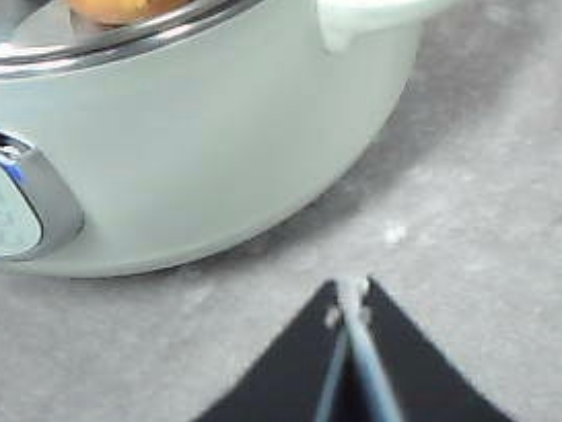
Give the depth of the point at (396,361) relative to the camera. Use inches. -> 4.1 inches
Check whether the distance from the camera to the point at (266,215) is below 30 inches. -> Yes
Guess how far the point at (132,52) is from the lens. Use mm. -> 256 millimeters
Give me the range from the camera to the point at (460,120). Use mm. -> 393 millimeters
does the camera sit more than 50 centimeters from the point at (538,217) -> No
